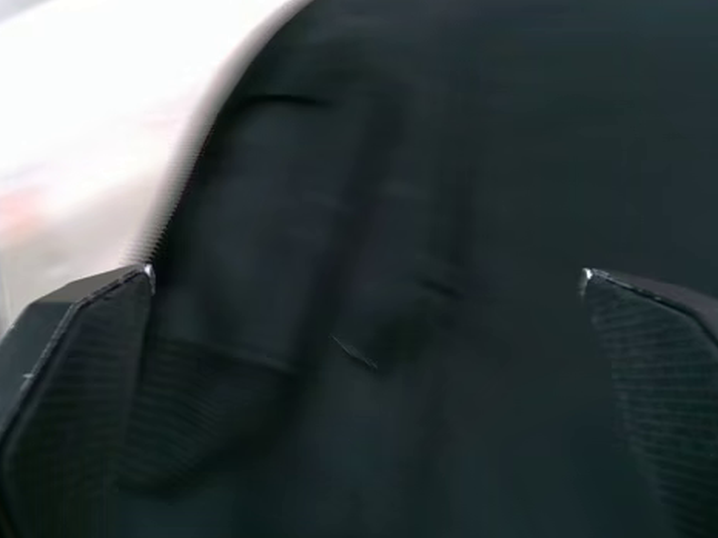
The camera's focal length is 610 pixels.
Would you say point 63,17 is behind point 663,446, depth-wise, from the camera's view?
[A] No
[B] Yes
B
What's the as-the-crow-flies distance from point 663,446 to point 672,484?
0.5 cm
point 672,484 or point 2,159 nearer to camera
[A] point 2,159
[B] point 672,484
B
Camera-to-point 675,484 range?
[A] 8.3 cm
[B] 13.4 cm
[C] 21.8 cm
A
How much distance separates the camera from point 707,421?
[A] 7.5 cm
[B] 13.8 cm
A
Need depth of point 90,474 from the camera.
[A] 4.5 cm
[B] 7.2 cm
B
